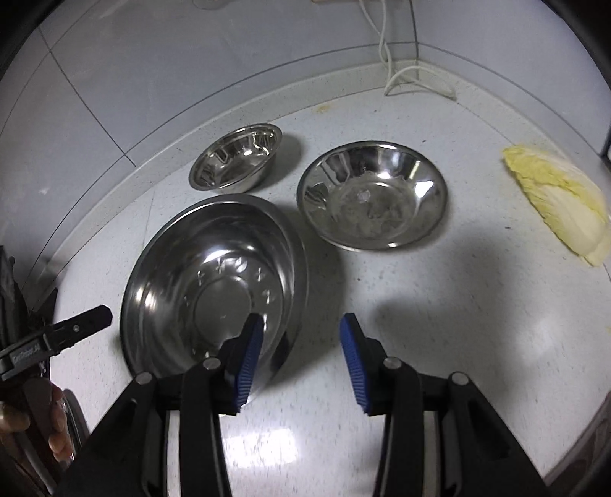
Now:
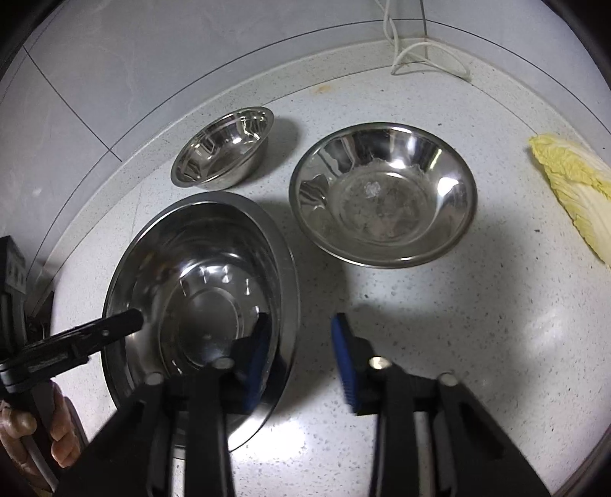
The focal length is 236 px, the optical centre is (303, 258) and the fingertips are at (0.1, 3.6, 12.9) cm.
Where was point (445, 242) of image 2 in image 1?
[421, 233]
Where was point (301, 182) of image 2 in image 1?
[307, 187]
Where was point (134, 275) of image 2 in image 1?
[154, 267]
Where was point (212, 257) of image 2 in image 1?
[229, 249]
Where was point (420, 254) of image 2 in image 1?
[401, 243]
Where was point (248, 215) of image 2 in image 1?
[265, 212]
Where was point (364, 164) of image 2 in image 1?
[357, 175]
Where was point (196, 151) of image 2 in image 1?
[211, 160]
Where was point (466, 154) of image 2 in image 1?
[445, 166]
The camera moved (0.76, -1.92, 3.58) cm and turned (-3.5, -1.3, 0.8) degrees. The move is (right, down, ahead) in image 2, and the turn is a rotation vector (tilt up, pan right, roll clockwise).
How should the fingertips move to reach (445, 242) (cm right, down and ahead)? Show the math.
In image 1: (421, 233)
Lens distortion: significant, but it mostly cancels in the depth
With the camera's turn undone = (421, 233) rotated by (3.5, 1.3, -0.8) degrees = (428, 216)
Parallax in y = 216 − 242 = -26 px
Pixels from centre = 216 − 258 = -42 px
Depth = (focal length × move down − pixels from centre × move ahead) / parallax = (236 × (-1.92) − (-42) × 3.58) / (-26) = (-453.12 − (-150.36)) / (-26) = -302.76 / (-26) = 11.6 cm
Right of the camera ≈ 8.0 cm
Down from the camera ≈ -0.9 cm
From the fingertips = (right, down, depth) − fingertips = (8.0, -0.9, 11.6) − (0.1, 3.6, 12.9) = (7.9, -4.5, -1.3) cm
Between the fingers? no
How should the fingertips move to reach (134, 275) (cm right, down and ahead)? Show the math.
In image 1: (154, 267)
Lens distortion: too large to triangulate
Estimated depth ≈ 16.5 cm
Right of the camera ≈ -14.5 cm
Down from the camera ≈ 1.4 cm
From the fingertips = (right, down, depth) − fingertips = (-14.5, 1.4, 16.5) − (0.1, 3.6, 12.9) = (-14.6, -2.2, 3.6) cm
Between the fingers? no
